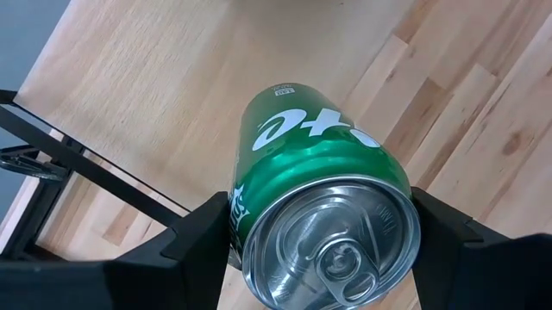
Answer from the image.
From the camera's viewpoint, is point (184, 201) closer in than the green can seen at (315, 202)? no
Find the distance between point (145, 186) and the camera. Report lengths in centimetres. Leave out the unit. 20.8
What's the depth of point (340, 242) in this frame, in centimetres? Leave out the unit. 7.3
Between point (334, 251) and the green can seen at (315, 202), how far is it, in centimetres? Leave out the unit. 1.4
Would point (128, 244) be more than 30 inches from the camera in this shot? no
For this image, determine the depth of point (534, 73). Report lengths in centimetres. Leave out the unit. 36.1
